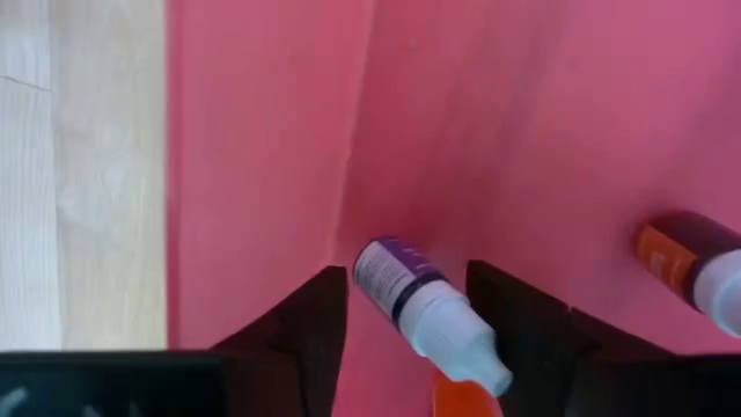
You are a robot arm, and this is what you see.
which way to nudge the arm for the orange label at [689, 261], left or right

Confirmed: right.

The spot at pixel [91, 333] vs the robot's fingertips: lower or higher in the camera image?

In the camera image, the spot at pixel [91, 333] appears lower than the robot's fingertips.

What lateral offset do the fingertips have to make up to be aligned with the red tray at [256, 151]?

1.7 inches left, more or less.

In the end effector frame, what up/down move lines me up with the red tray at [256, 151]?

Around 1.4 inches up, I think.

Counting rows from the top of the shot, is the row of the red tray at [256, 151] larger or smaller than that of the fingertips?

The row number is smaller for the red tray at [256, 151].

